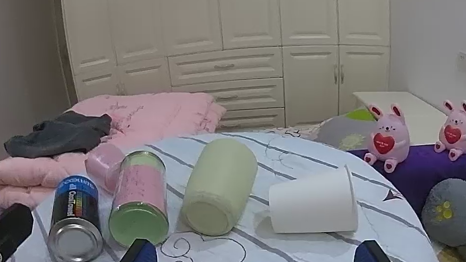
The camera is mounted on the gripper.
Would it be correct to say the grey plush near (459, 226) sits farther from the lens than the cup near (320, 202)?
yes
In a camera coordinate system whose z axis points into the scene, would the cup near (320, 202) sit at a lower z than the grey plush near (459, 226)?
yes
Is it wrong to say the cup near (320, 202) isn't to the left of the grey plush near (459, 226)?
yes
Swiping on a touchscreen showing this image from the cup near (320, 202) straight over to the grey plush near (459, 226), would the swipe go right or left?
right
